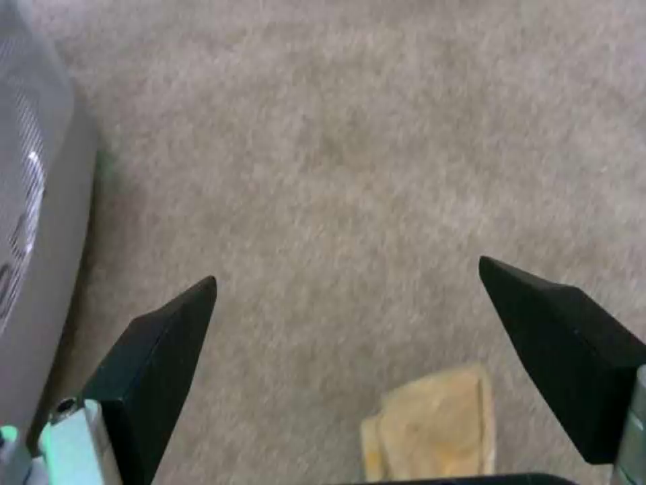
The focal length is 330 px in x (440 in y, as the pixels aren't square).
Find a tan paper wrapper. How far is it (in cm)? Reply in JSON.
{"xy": [431, 425], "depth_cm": 17.6}
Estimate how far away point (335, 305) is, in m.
0.24
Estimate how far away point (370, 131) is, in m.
0.30
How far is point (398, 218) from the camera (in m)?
0.26
